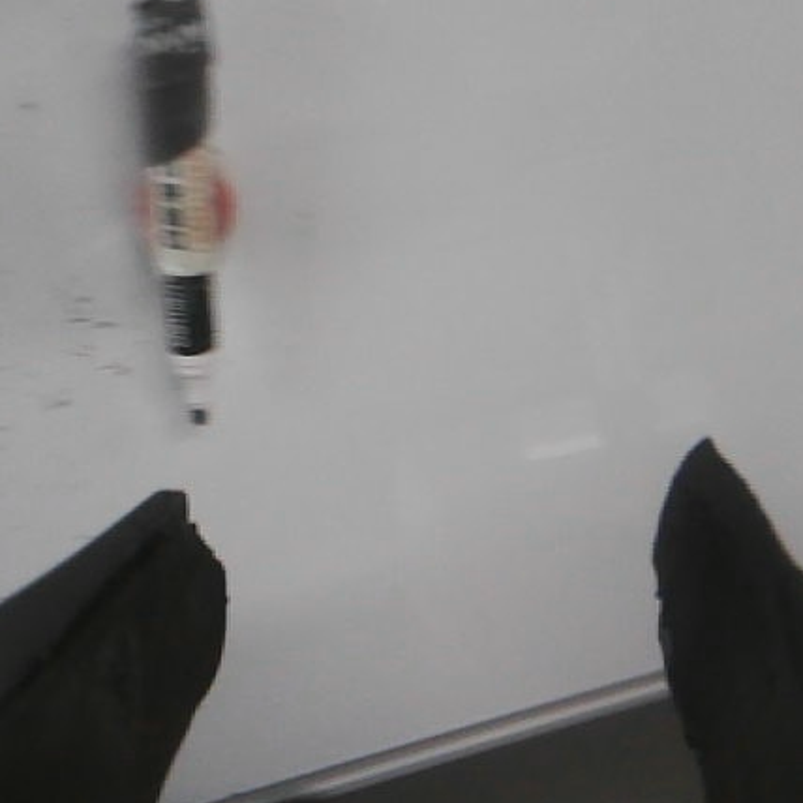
Identify whether the marker seen at (181, 194) is left or right of the gripper in the image.
[A] left [B] right

A

What's the image-vertical offset of the marker seen at (181, 194) from the gripper's line in the wrist camera?
[A] 2.0 cm up [B] 2.0 cm down

A

How far is the marker seen at (181, 194) beyond where the jaws currently end, along the gripper axis?
[A] 17.3 cm [B] 8.3 cm [C] 4.0 cm

A

